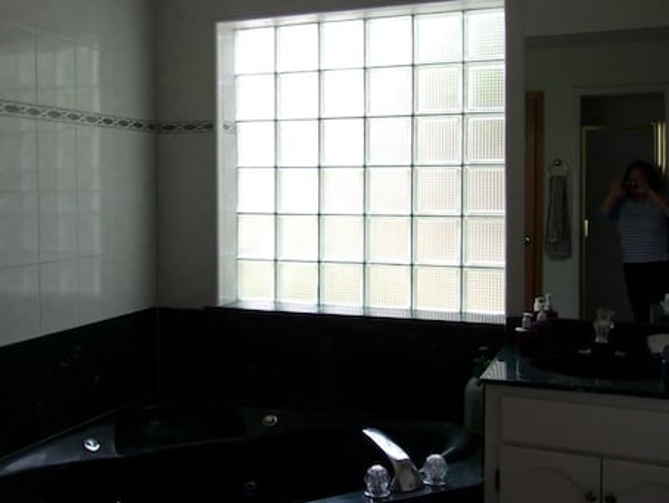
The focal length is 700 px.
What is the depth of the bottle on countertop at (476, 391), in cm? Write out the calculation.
Endpoints: (481, 347), (470, 433)
True size ≈ 30.6 cm
Size in pixels = √((481 - 470)² + (433 - 347)²) = 87 px
Depth = focal length × true size / size in pixels = 700 × 30.6 / 87 = 246.2 cm
